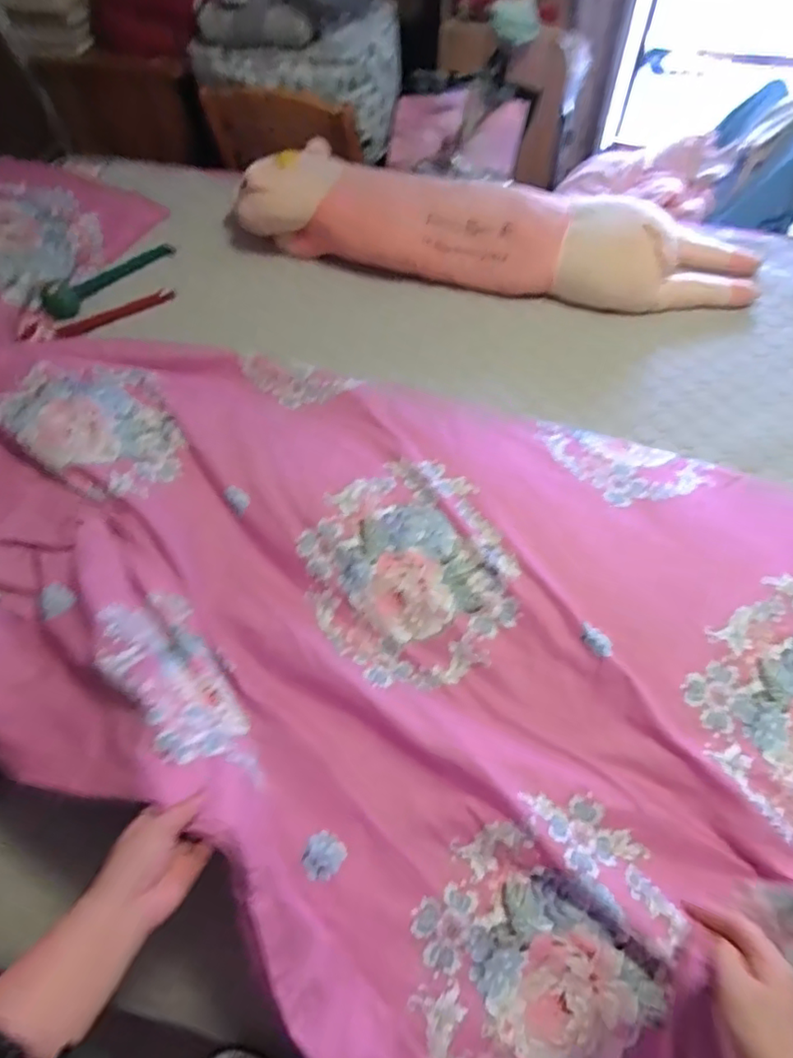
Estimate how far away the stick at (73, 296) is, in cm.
136.5
